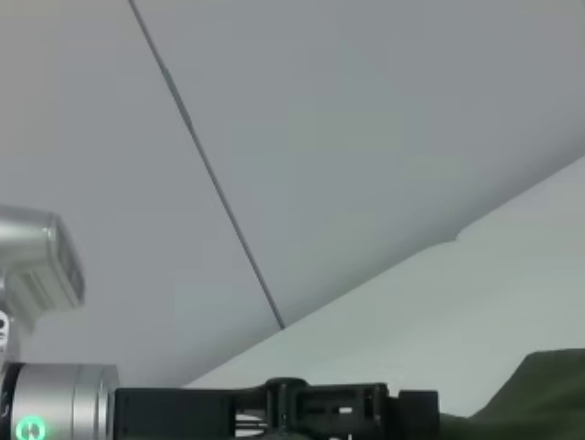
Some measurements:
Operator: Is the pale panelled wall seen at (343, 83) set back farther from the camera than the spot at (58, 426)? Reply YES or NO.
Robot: YES.
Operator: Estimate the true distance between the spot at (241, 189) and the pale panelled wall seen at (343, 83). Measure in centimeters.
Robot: 12.4
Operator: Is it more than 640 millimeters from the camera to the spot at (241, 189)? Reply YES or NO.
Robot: YES.
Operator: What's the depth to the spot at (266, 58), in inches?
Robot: 34.5
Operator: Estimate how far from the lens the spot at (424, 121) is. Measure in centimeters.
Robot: 94.3
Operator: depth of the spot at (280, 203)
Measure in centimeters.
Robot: 89.6
